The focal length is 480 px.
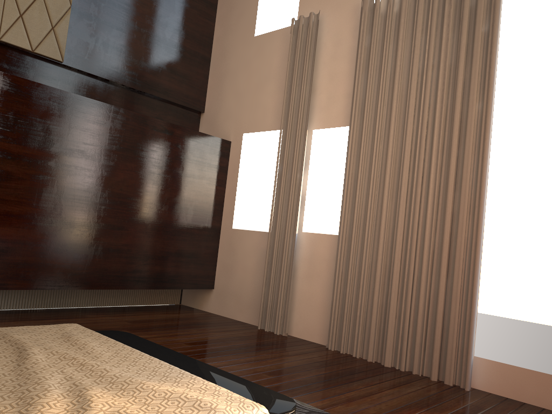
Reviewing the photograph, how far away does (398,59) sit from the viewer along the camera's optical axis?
167 inches

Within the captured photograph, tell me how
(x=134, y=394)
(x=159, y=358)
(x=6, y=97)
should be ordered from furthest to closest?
1. (x=6, y=97)
2. (x=159, y=358)
3. (x=134, y=394)

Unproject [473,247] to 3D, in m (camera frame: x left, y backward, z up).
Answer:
(-1.50, -3.62, -0.31)

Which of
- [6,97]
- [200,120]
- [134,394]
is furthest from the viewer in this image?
[200,120]

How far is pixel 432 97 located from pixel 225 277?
3007 millimetres

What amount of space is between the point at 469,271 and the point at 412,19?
2.27m

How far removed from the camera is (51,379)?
1.61 m

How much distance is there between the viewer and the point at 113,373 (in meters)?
1.74

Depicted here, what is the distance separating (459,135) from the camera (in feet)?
12.7

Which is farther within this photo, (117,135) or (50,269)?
(117,135)

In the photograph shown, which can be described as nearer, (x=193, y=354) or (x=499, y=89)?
(x=193, y=354)

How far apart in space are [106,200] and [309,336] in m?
2.37

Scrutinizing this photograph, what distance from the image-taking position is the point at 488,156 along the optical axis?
3630 mm

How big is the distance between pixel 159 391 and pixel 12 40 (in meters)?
4.16

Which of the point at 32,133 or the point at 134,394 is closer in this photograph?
the point at 134,394

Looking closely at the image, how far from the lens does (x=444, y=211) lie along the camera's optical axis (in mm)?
3804

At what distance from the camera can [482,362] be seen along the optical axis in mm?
3564

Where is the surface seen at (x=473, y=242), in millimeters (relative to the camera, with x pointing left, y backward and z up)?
(-1497, -3623, -272)

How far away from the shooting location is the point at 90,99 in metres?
4.47

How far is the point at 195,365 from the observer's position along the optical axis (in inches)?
86.4

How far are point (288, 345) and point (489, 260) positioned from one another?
76.6 inches

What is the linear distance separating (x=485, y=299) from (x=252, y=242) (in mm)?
2432

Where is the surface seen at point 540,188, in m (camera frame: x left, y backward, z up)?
(-2.22, -4.02, 0.16)
